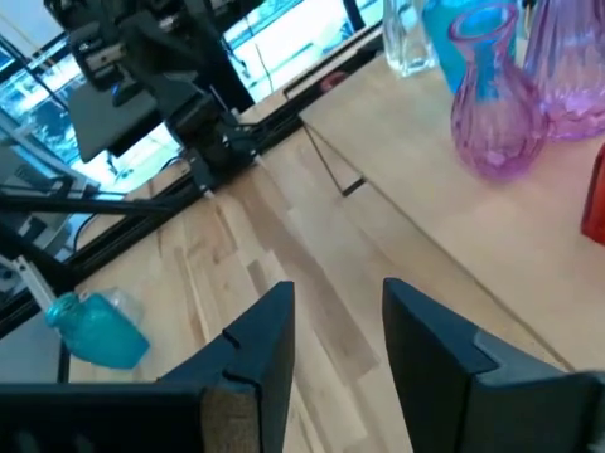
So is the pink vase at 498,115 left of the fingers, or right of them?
Right

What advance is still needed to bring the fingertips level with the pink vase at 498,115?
Approximately 6.6in

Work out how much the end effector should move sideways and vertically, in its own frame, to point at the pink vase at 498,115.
4.4in right, 1.3in up

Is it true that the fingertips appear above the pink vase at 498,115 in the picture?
No

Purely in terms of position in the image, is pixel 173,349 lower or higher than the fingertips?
Lower

